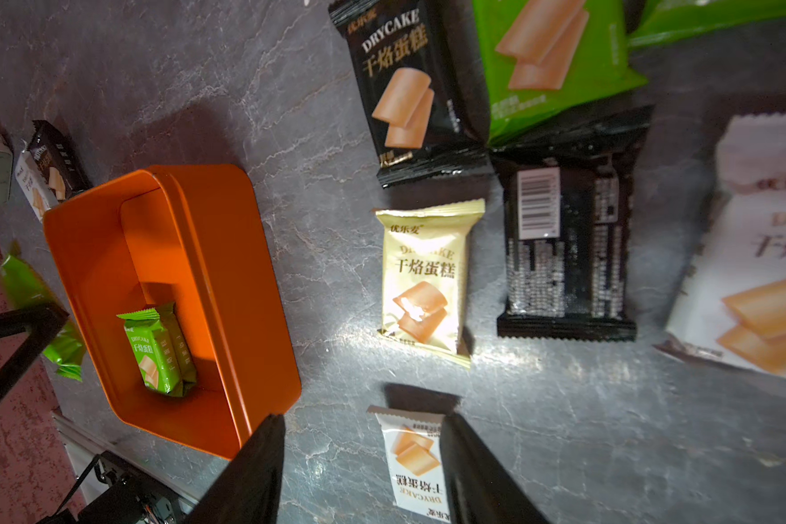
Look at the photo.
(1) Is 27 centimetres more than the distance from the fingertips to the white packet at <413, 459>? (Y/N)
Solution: Y.
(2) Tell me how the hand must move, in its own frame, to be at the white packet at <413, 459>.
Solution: Right by 3.4 centimetres, then down by 10.0 centimetres, then forward by 5.6 centimetres.
